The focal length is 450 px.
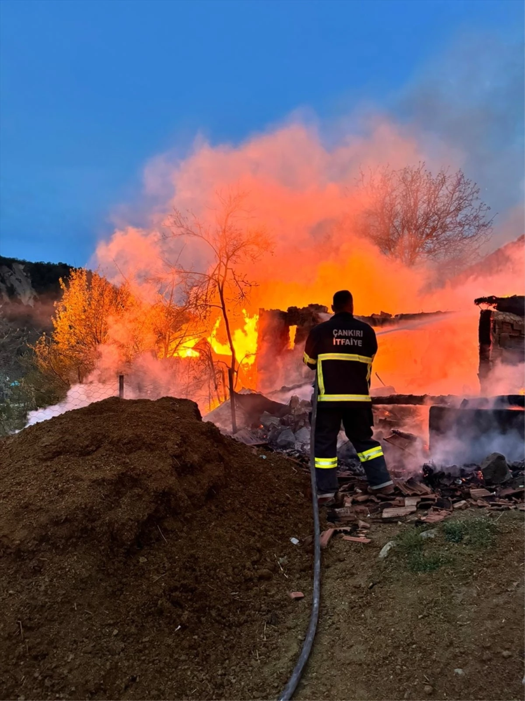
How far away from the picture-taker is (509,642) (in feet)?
7.09

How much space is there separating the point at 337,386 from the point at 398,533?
5.40 feet

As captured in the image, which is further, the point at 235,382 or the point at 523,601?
the point at 235,382

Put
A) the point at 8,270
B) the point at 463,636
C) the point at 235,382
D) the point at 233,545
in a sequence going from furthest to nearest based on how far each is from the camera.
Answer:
the point at 8,270, the point at 235,382, the point at 233,545, the point at 463,636

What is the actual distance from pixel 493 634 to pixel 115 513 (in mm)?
2364

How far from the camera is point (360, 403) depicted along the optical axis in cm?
478

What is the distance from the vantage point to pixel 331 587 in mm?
3088

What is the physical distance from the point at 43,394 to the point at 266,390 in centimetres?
768

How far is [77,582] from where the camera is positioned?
107 inches

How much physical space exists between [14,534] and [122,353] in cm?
1381

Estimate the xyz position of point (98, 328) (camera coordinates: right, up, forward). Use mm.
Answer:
(-6312, 849, 17453)

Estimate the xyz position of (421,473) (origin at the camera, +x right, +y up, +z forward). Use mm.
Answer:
(1953, -1512, 5578)

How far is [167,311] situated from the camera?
50.0 feet

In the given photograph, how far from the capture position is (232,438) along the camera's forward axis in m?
6.27

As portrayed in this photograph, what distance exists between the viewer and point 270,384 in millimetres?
16297

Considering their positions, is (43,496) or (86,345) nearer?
(43,496)

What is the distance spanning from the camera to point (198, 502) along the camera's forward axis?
3719 millimetres

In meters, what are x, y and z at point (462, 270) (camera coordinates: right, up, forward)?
(9.61, 3.82, 21.86)

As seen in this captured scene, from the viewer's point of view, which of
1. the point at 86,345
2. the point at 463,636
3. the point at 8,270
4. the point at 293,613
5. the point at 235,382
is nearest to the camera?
the point at 463,636

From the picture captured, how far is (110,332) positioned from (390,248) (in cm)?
1432

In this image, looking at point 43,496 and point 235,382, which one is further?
point 235,382

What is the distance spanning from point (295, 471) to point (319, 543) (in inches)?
68.0

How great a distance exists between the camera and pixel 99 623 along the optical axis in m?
2.55
